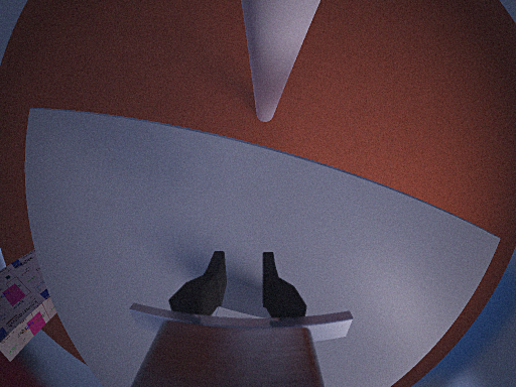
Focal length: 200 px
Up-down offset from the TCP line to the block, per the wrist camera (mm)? 59 down
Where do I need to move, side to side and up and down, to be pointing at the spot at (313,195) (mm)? 59 to the right, 39 up
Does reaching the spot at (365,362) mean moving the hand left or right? right
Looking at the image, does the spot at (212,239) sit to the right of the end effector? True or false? False.
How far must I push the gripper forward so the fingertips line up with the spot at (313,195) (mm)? 55
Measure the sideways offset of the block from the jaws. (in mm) 5 to the left
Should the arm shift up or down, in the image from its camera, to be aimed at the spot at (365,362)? down
